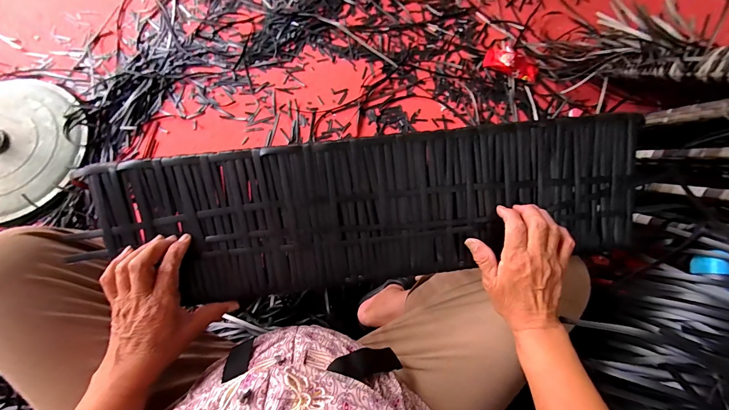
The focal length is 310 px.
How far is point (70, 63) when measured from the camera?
3.379 ft

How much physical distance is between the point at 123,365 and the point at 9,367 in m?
0.21

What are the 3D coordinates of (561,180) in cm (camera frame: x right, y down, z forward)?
(26.2, -3.2, 41.0)

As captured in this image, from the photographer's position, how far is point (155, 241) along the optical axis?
357 mm

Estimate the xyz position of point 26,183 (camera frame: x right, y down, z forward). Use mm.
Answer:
(-938, -59, 859)

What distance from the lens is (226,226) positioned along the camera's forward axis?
37.8cm

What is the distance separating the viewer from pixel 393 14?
1.11 metres

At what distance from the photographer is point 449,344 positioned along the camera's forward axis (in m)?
0.42

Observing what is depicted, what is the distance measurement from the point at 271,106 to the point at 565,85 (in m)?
0.99

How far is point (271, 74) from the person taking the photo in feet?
3.37

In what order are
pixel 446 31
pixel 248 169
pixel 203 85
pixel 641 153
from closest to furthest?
pixel 248 169
pixel 641 153
pixel 203 85
pixel 446 31

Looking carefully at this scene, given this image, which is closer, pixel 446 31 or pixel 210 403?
pixel 210 403

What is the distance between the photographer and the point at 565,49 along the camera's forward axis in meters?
1.04

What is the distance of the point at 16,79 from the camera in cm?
99.4

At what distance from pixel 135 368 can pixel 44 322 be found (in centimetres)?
17.1

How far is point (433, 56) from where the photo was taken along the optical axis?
1.07 meters

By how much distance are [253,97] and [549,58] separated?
1.01 meters

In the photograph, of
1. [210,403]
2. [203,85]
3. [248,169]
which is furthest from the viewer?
[203,85]

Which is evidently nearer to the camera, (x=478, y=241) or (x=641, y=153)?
(x=478, y=241)

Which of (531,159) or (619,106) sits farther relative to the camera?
(619,106)

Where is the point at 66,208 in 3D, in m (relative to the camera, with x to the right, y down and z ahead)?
(-0.806, 0.010, 0.836)

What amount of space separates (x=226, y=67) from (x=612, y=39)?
3.900 ft

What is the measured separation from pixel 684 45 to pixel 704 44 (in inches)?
1.48
